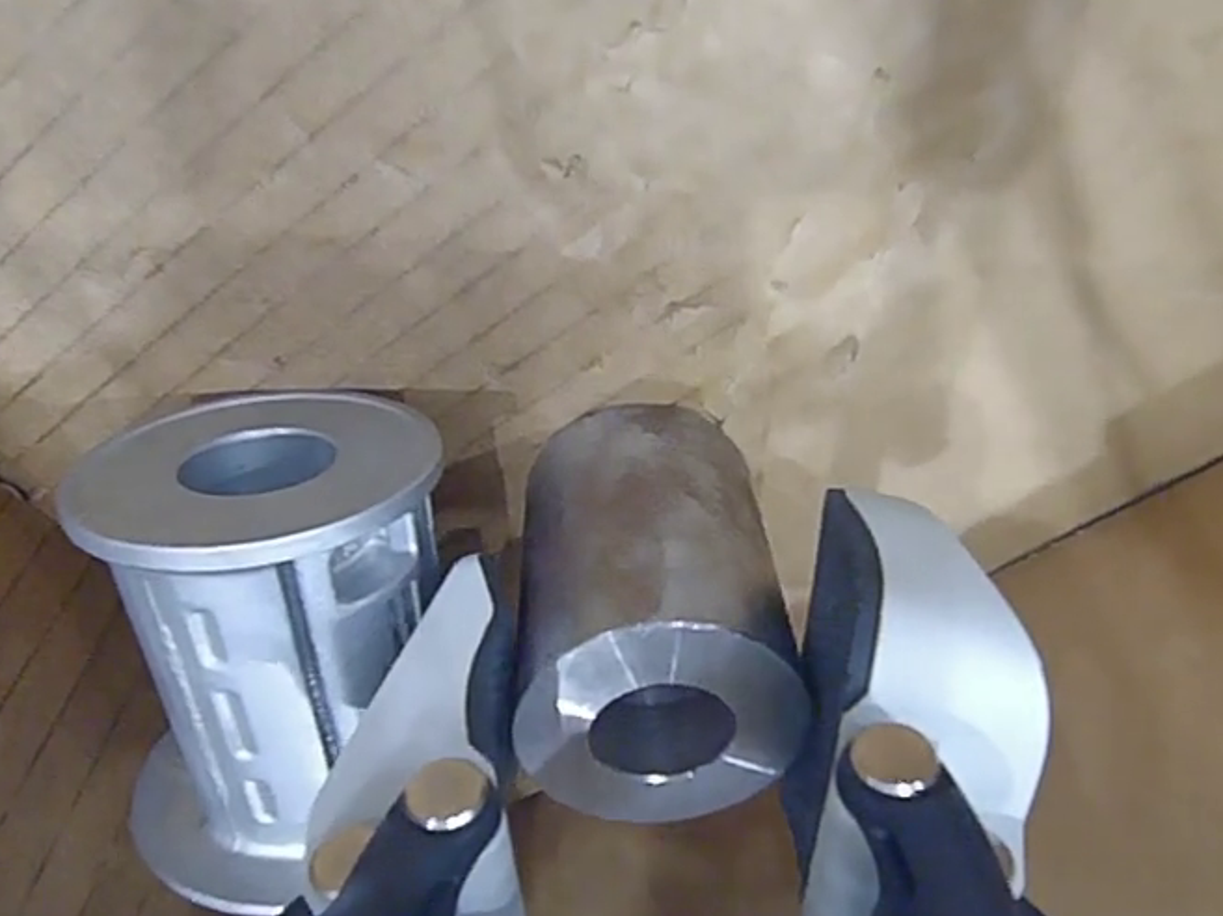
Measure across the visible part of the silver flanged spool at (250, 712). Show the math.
Physical size ≈ 7.2 cm
Opposite edges: (250, 391), (250, 915)
Size in pixels = 915 − 391 = 524 px
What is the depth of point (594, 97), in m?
0.113
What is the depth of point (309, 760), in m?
0.117
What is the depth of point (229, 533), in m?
0.102
